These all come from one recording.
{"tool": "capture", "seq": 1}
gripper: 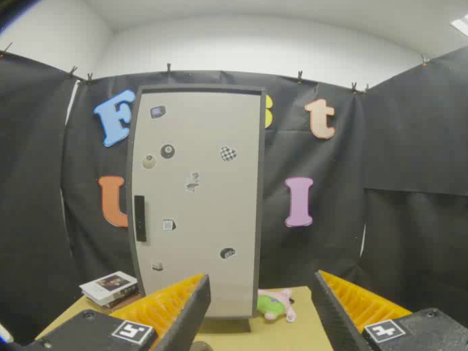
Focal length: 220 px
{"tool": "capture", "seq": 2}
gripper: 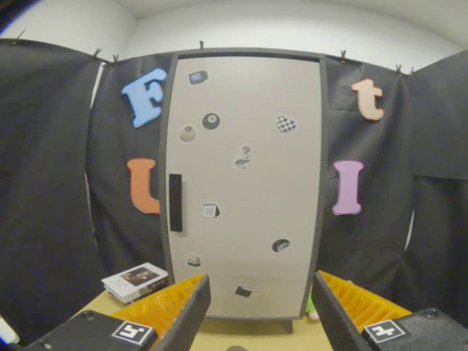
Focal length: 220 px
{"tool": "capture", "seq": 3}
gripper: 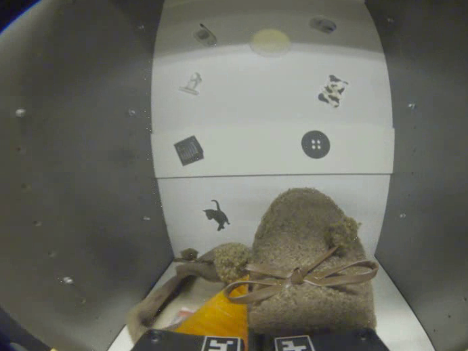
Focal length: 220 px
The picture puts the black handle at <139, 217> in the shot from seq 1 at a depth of 56.4 cm.
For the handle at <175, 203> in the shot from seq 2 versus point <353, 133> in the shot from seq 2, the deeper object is point <353, 133> in the shot from seq 2.
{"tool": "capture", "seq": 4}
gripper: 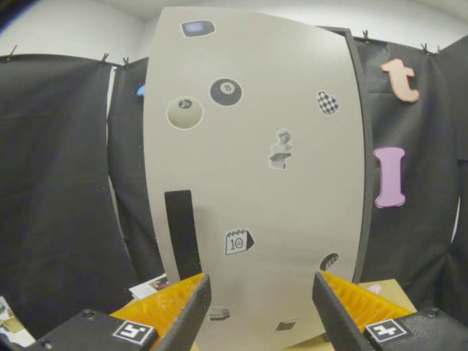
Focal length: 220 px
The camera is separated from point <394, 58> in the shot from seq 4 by 74.8 cm.
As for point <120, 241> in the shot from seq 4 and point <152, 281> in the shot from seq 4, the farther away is point <120, 241> in the shot from seq 4.
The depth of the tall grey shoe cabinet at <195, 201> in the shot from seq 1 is 59.3 cm.
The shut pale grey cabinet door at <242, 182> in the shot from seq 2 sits 48.4 cm from the camera.
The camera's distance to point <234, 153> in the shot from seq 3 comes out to 29.0 cm.
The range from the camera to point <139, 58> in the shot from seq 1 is 134.3 cm.
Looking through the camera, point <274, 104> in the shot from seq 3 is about 27.3 cm away.
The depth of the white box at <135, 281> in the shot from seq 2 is 69.0 cm.
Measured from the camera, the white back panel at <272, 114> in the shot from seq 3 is 27.5 cm away.
